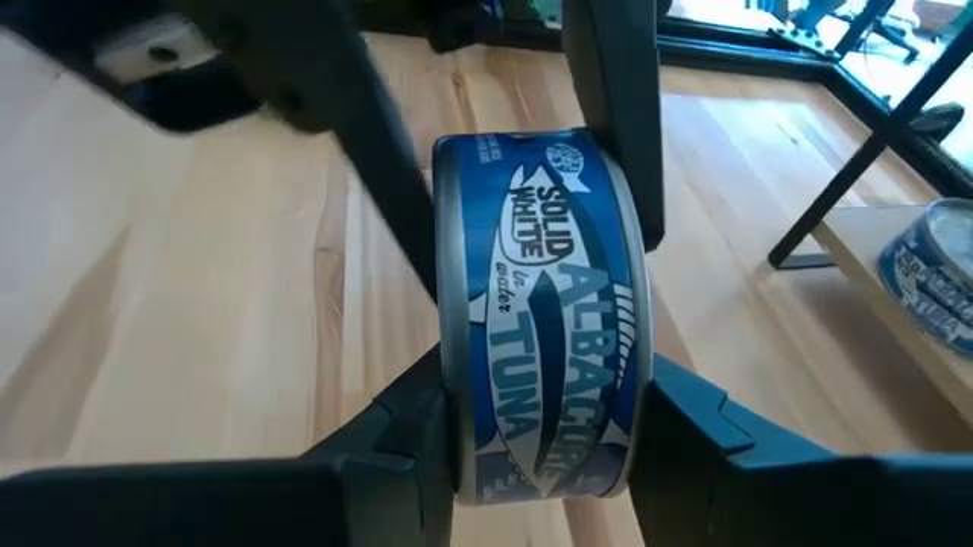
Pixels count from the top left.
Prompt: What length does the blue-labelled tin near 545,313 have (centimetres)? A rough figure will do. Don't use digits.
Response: seven centimetres

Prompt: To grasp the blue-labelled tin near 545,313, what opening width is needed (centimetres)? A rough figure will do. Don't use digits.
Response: three centimetres

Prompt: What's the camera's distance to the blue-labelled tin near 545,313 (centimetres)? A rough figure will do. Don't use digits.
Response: eight centimetres

